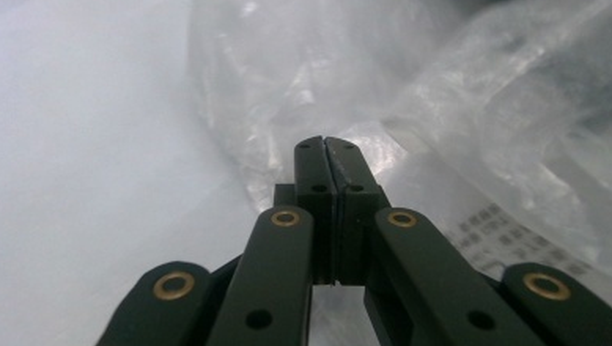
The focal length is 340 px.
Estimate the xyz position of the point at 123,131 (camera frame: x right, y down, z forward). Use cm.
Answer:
(-6.7, -1.5, 12.3)

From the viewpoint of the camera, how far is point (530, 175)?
99 millimetres

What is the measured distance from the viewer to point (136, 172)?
118 mm

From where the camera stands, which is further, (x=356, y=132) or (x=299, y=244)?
(x=356, y=132)

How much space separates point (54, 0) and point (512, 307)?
0.632 feet

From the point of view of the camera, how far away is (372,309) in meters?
0.078

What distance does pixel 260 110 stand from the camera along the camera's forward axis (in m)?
0.116

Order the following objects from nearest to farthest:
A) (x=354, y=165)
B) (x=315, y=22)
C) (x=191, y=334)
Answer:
(x=191, y=334), (x=354, y=165), (x=315, y=22)

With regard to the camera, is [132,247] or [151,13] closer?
[132,247]

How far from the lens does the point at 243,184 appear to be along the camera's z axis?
11.3 cm

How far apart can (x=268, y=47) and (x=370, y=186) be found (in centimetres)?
8.2

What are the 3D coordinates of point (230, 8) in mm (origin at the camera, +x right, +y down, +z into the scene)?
(-32, -70, 145)

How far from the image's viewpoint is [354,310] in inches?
3.56

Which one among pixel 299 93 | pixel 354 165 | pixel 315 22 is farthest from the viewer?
pixel 315 22

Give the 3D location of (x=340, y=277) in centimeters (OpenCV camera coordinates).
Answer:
(0.9, 2.6, 8.5)

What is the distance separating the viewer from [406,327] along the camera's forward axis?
6.8 centimetres

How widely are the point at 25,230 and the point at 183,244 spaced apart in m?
0.052

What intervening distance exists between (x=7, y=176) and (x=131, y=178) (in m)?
0.043

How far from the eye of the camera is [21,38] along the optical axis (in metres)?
0.136

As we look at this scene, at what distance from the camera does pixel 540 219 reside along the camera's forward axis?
9.6 cm

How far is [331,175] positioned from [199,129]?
0.058 meters

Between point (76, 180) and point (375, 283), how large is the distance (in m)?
0.105

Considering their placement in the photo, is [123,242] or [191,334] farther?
[123,242]
